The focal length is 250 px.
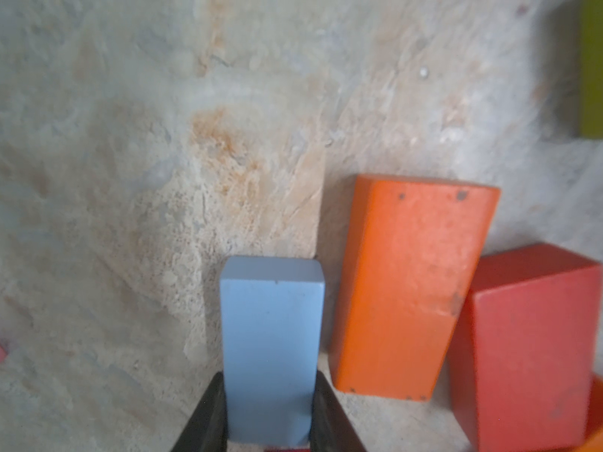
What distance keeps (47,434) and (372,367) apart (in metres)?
0.142

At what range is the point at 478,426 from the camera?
80 mm

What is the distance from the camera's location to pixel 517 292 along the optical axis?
0.223 feet

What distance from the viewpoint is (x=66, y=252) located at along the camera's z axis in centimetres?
7.3

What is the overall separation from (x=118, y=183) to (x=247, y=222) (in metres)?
0.039

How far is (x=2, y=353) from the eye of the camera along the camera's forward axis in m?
0.081

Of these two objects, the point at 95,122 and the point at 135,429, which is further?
the point at 135,429

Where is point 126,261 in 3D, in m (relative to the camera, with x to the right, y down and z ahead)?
(-0.057, 0.011, 0.075)

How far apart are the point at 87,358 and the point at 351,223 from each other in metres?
0.106

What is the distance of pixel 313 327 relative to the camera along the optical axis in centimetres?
7.0

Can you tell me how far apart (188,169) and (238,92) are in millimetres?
24

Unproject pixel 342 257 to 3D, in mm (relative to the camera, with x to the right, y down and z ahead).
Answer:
(12, 9, 79)

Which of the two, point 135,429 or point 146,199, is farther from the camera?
point 135,429

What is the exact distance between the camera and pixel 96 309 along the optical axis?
0.260 ft

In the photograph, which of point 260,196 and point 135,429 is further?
point 135,429

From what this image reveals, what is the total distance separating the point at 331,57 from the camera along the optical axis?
0.064 m

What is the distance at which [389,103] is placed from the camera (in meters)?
0.068
